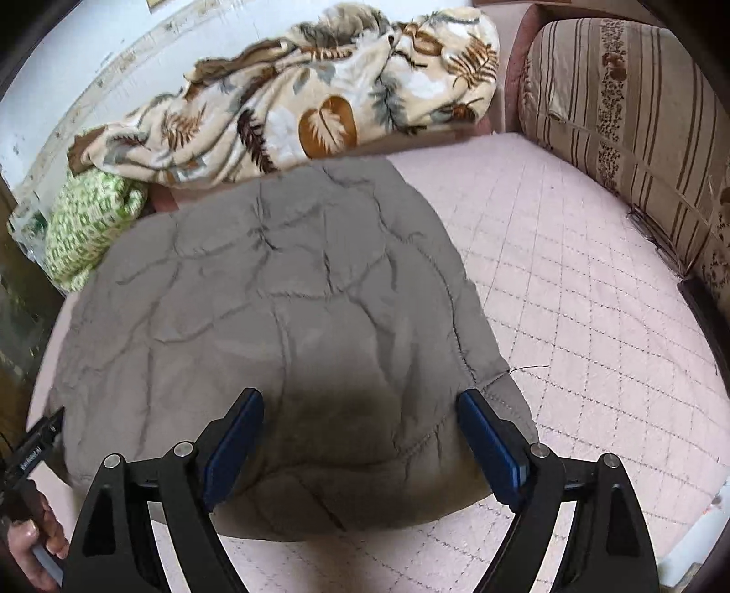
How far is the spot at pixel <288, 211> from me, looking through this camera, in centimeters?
I'd say 21.6 cm.

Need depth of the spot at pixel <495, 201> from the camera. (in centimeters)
Somewhere near 30.6 cm.

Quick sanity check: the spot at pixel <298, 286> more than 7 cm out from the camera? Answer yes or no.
yes

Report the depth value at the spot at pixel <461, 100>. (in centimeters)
Around 36.6 cm.

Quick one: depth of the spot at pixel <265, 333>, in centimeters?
Maybe 14.6 cm.

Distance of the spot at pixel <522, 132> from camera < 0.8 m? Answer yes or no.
yes

